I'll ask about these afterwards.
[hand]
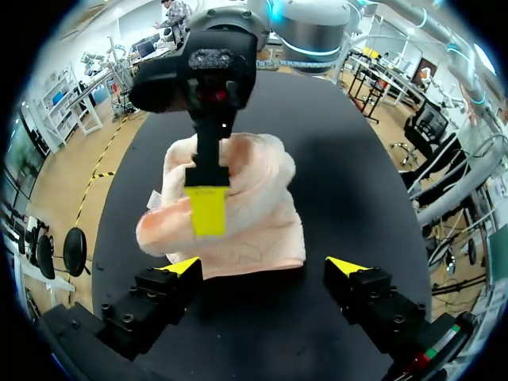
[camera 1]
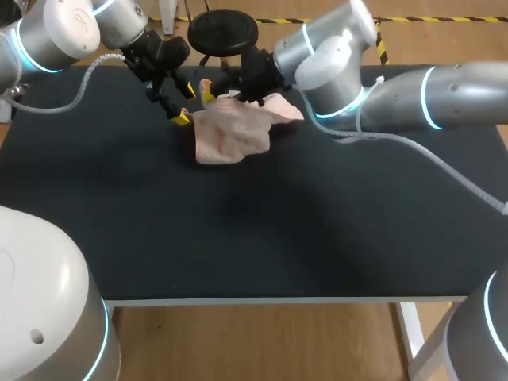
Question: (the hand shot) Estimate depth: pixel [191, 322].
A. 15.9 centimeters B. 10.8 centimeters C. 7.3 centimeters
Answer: A.

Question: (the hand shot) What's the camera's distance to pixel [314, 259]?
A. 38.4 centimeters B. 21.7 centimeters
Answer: B.

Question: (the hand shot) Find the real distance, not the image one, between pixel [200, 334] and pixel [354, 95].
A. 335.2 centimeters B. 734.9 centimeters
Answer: A.

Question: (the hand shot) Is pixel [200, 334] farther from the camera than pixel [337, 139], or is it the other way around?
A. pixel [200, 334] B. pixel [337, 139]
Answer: B.

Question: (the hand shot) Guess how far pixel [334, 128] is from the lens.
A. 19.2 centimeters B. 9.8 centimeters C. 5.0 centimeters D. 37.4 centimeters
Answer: D.

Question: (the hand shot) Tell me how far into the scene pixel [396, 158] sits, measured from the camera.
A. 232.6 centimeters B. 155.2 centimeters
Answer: B.

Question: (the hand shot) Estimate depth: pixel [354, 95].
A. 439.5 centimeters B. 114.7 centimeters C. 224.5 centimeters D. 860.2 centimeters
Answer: C.

